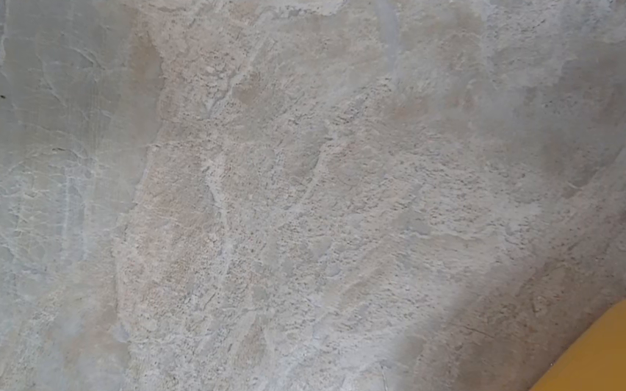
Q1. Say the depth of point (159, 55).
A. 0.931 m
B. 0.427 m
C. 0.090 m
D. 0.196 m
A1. D. 0.196 m

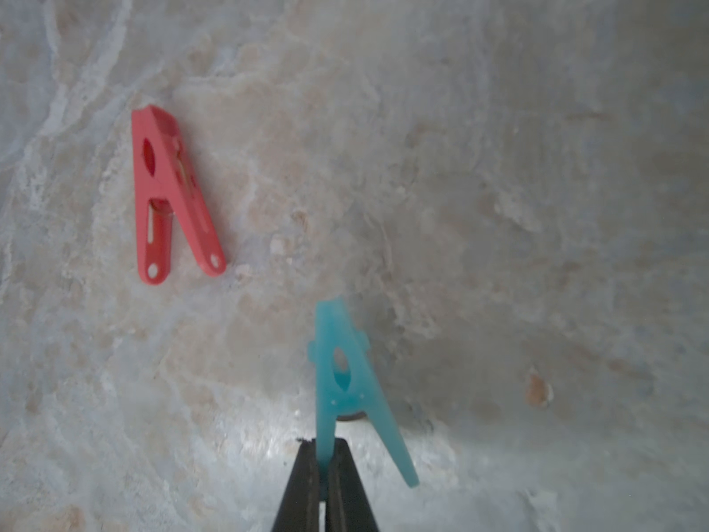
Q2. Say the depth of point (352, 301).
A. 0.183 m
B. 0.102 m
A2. B. 0.102 m

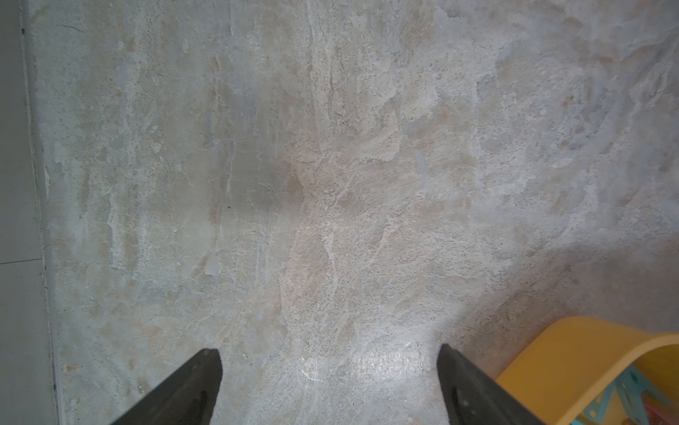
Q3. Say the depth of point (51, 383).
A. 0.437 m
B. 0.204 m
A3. B. 0.204 m

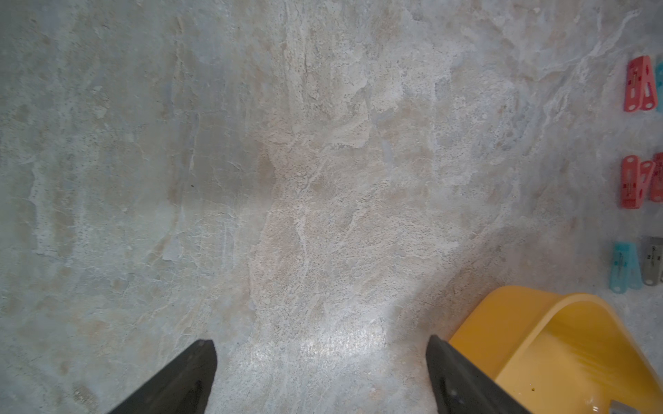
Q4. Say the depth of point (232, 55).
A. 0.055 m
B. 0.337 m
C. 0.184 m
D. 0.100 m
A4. C. 0.184 m

